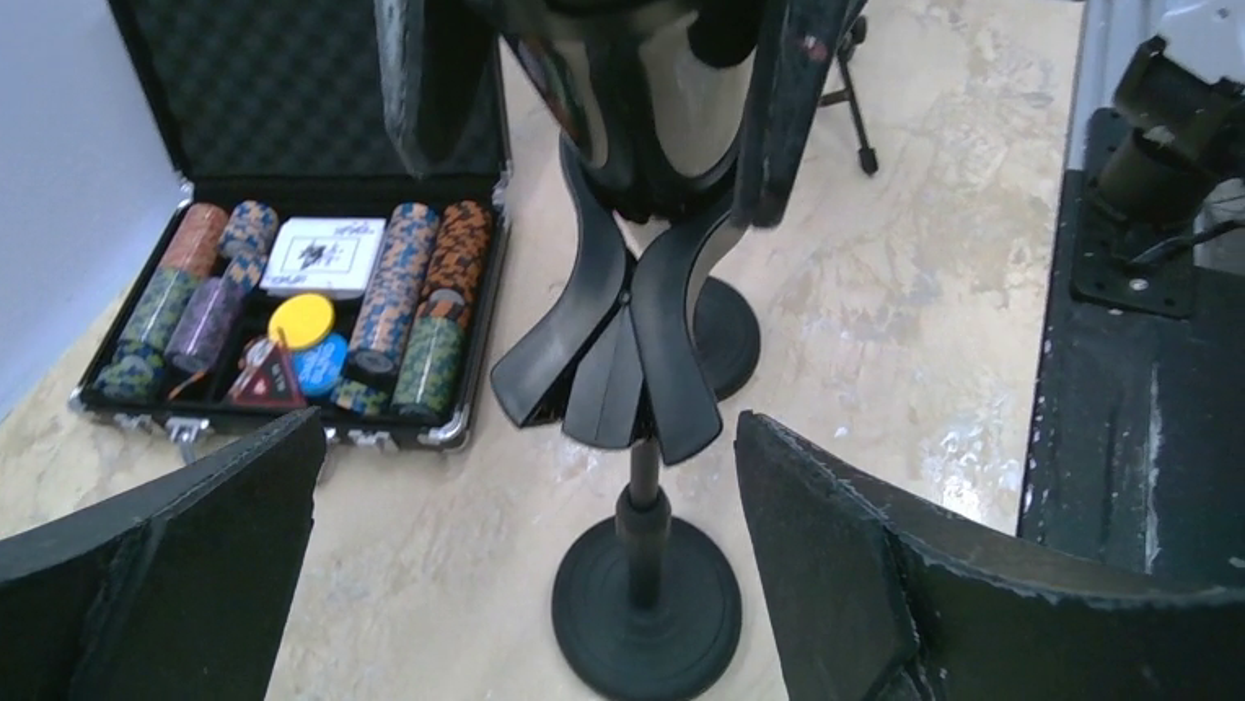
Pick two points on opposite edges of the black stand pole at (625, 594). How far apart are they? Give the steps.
Real span ≈ 10.7 cm
Endpoints: (556, 636), (713, 542)
Span in the image = sqrt((713 - 556)^2 + (636 - 542)^2) = 183 px
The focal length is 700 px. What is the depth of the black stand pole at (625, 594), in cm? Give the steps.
Depth = focal length * real span / span in the image = 700 * 10.7 / 183 = 40.9 cm
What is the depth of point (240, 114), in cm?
57.9
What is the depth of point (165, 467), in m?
0.507
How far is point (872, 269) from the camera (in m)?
0.527
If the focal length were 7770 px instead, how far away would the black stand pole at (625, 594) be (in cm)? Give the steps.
Depth = focal length * real span / span in the image = 7770 * 10.7 / 183 = 454.3 cm
